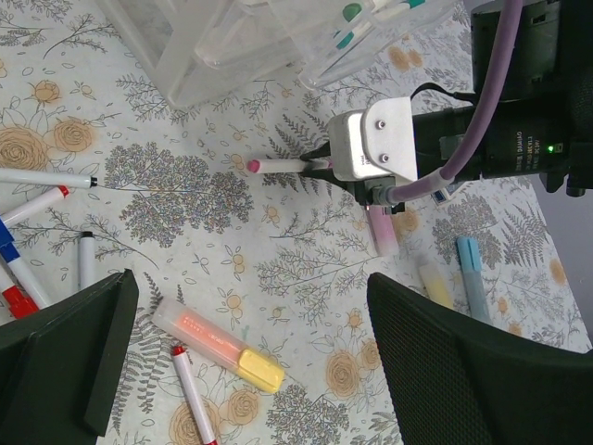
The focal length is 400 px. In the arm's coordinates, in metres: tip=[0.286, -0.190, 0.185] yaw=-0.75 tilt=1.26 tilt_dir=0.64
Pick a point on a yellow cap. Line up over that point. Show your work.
Yellow cap: at (259, 370)
Where the gripper would land: (135, 320)
Offset right in the image ≈ 0.095 m
Offset up in the image ≈ -0.034 m
Image right, in the arm's axes = (cos(yaw), sin(yaw)) = (cos(-0.75), sin(-0.75)) = (0.732, -0.682)
Image up, in the arm's axes = (-sin(yaw), cos(yaw)) = (0.682, 0.732)
Move = offset right × image right + offset up × image up = 0.095 × (0.732, -0.682) + (-0.034) × (0.682, 0.732) = (0.046, -0.090) m
Goal = tip + move = (0.286, -0.190) + (0.046, -0.090) = (0.332, -0.280) m
Length of the move = √(0.046² + (-0.090)²) = 0.101 m
Lined up already (within 0.02 m)? 0.101 ≥ 0.02, so no
